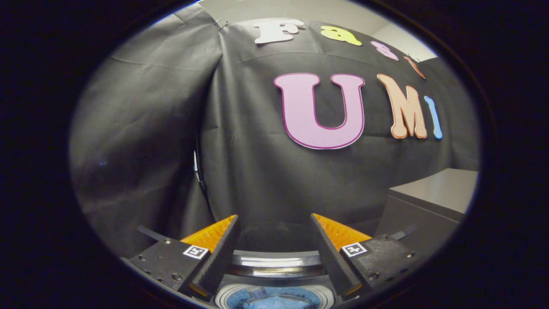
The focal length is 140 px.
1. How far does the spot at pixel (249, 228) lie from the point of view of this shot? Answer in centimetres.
Approximately 40.2 cm
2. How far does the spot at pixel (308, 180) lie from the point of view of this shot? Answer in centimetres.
Approximately 38.0 cm
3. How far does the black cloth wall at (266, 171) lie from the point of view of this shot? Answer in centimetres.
Approximately 38.8 cm
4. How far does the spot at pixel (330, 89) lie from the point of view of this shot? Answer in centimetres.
Approximately 35.8 cm
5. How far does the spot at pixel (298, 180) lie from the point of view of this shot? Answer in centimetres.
Approximately 38.2 cm
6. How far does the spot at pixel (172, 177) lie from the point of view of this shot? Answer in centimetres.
Approximately 28.2 cm
